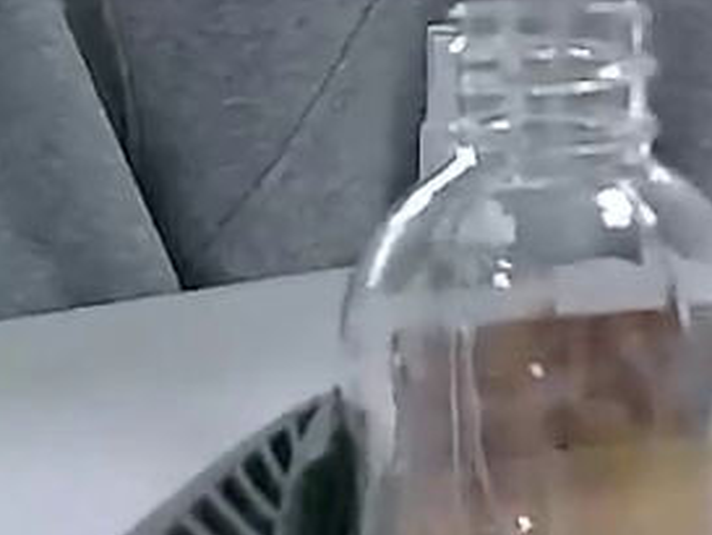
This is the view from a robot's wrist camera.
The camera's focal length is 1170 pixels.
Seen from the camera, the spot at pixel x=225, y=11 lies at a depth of 45.6cm.
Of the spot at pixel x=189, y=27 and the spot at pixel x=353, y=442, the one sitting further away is the spot at pixel x=189, y=27.
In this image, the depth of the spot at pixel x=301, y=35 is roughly 46.3cm.
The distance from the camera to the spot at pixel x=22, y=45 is 45.6cm.
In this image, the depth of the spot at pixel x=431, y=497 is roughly 10.9cm.
